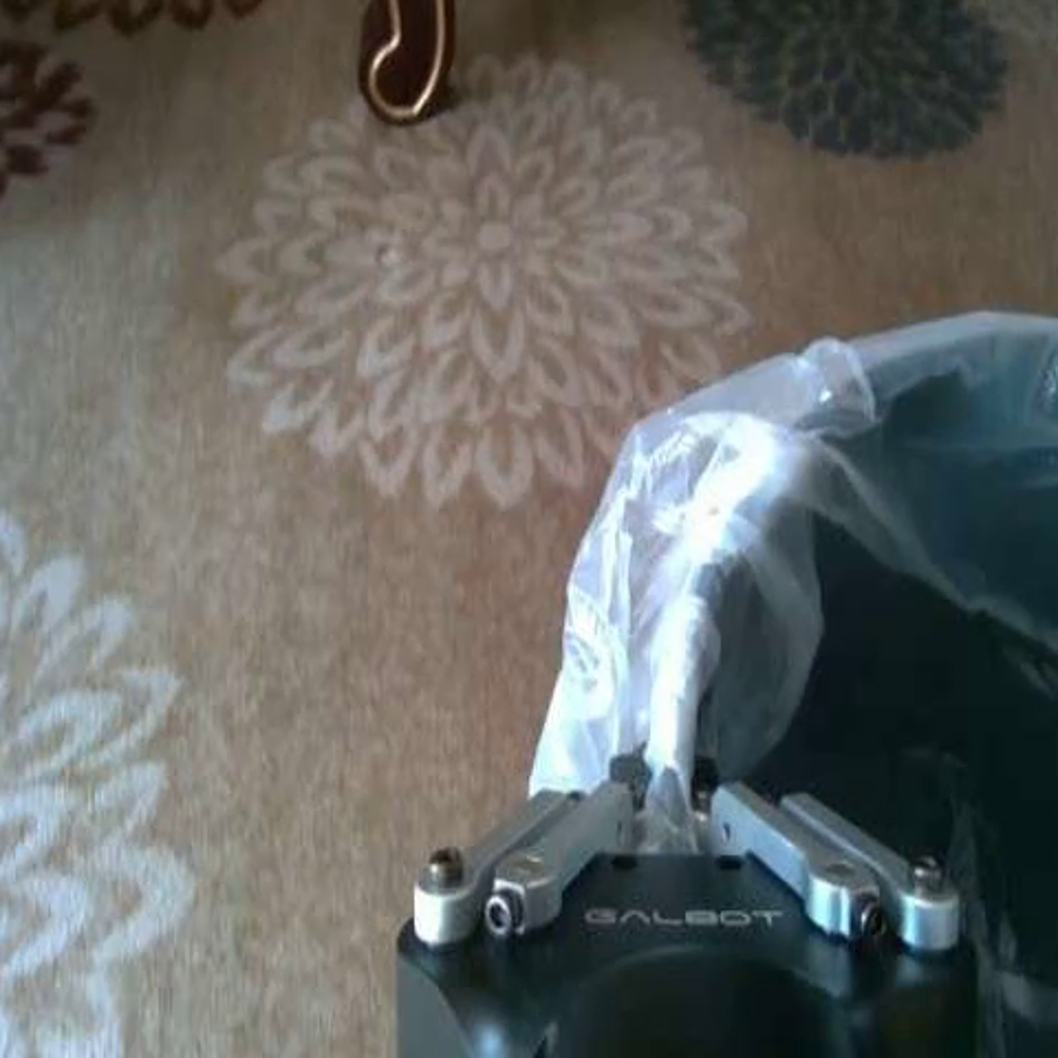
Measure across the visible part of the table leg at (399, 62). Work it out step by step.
True size ≈ 8.3 cm
Opposite edges: (360, 62), (450, 62)
Size in pixels = 450 - 360 = 90 px
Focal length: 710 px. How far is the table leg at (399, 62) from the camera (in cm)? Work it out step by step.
Distance from the camera = focal length · true size / size in pixels = 710 · 8.3 / 90 = 65.5 cm
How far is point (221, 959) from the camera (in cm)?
37.0
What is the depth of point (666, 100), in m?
0.731
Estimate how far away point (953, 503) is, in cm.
21.7
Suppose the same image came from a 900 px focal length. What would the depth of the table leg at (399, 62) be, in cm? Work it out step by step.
Distance from the camera = focal length · true size / size in pixels = 900 · 8.3 / 90 = 83.0 cm
